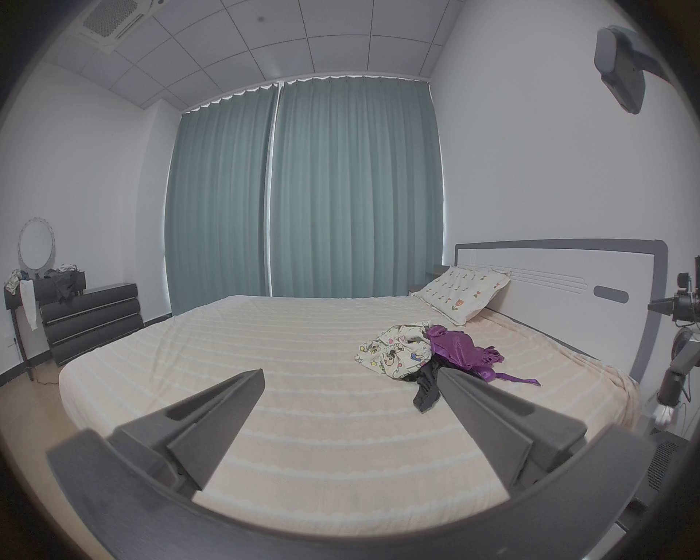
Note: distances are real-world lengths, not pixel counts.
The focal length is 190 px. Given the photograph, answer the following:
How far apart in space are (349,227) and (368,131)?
3.530ft

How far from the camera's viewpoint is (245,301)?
138.8 cm

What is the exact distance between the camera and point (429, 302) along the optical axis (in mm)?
1300

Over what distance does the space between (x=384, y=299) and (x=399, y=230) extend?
29.40 inches

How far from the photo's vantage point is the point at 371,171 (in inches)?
67.94

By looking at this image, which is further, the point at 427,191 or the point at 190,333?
the point at 427,191

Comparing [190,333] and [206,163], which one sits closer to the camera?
[190,333]

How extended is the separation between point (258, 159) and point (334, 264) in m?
1.427

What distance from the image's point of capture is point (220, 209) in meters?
1.792

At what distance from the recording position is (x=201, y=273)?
6.241 ft

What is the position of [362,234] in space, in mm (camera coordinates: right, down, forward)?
(133, -440, 1816)

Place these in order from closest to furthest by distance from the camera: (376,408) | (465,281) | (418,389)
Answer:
(376,408) < (418,389) < (465,281)

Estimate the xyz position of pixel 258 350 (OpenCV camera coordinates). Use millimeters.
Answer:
(-349, 275, 664)

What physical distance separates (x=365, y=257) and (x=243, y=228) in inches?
52.20

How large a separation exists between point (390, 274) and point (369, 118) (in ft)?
5.581

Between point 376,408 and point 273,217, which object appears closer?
point 376,408

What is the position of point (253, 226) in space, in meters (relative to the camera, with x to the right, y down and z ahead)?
(-0.989, -0.550, 1.810)

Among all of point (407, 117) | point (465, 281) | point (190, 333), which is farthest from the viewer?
point (407, 117)

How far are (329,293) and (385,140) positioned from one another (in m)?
1.706

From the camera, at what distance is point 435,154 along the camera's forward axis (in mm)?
1657

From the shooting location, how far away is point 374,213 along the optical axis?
70.34 inches

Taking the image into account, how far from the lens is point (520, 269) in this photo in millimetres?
790

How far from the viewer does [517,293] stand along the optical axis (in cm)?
80.7
